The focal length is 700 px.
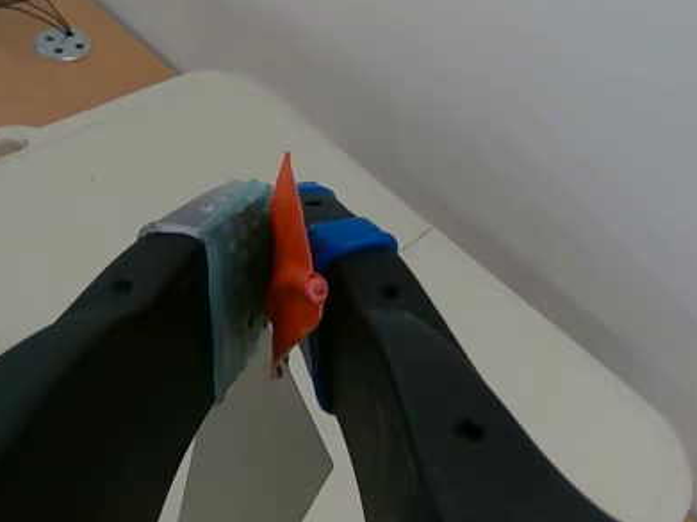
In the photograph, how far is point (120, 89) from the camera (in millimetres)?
927

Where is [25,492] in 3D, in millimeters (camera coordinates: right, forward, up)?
(-30, 67, -22)

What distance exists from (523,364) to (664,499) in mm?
128

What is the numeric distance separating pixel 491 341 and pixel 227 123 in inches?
11.60

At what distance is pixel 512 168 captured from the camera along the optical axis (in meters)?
0.68

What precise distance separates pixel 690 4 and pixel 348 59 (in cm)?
36.0

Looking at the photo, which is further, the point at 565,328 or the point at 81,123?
the point at 565,328

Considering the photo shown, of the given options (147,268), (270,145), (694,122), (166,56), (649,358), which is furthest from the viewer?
(166,56)

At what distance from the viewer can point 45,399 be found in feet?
0.23

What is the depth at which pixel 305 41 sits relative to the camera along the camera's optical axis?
78.1 cm

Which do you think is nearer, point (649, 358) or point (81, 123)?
point (81, 123)

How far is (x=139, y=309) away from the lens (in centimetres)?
8.6

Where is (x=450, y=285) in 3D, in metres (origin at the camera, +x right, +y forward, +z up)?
(0.081, 0.565, -0.019)

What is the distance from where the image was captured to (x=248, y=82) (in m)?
0.66

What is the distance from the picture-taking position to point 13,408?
2.67 inches

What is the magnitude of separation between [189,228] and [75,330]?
2.8 cm

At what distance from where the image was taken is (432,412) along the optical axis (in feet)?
0.23

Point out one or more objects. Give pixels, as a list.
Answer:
- plate [248,480]
